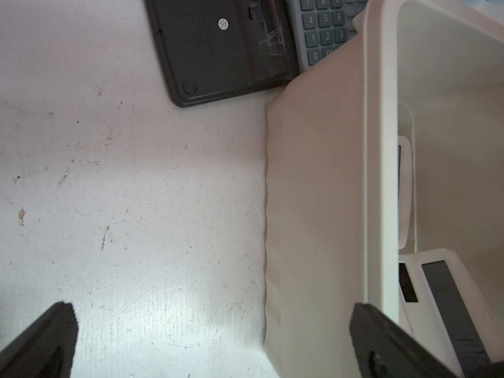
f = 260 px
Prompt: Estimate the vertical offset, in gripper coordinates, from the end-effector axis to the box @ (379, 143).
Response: Up 0.039 m.

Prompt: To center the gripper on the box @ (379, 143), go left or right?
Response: Right.

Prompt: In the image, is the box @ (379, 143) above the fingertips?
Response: Yes.

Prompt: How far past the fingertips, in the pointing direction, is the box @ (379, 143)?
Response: About 0.064 m.

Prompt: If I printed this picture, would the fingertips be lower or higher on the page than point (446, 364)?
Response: Higher.

